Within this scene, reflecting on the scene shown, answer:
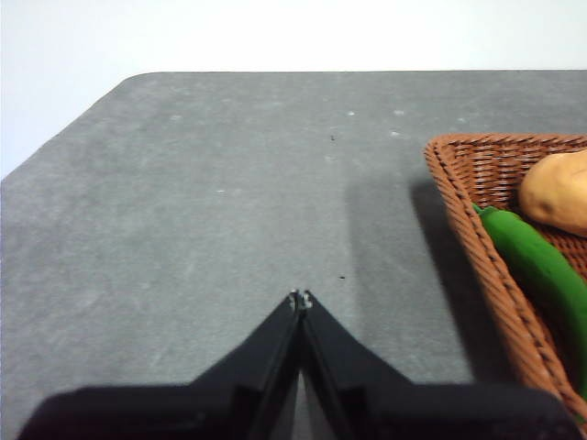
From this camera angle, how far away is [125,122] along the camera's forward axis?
1.779 feet

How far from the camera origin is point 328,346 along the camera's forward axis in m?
0.093

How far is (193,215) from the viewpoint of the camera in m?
0.366

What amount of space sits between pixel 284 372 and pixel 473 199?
1.021 ft

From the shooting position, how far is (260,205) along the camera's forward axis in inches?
14.90

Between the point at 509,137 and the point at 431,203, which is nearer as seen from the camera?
the point at 509,137

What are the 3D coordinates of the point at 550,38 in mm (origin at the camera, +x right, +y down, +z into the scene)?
(419, -304, 698)

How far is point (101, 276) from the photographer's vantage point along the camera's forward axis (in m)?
0.302

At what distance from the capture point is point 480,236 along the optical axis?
240 millimetres

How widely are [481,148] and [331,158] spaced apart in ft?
0.516

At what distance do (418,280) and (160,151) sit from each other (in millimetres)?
321

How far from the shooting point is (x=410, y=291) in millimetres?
289

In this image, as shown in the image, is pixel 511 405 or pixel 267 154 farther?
pixel 267 154

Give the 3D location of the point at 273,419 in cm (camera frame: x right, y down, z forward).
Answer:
(-0.5, 4.0, 8.3)

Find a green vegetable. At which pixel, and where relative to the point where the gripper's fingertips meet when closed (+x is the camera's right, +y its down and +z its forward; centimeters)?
(541, 266), offset (14.6, 0.1, 12.1)

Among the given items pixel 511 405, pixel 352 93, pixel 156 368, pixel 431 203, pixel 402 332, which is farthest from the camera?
pixel 352 93

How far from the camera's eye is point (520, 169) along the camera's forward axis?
354 millimetres

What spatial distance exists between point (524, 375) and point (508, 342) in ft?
0.054

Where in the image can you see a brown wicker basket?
[477,230]
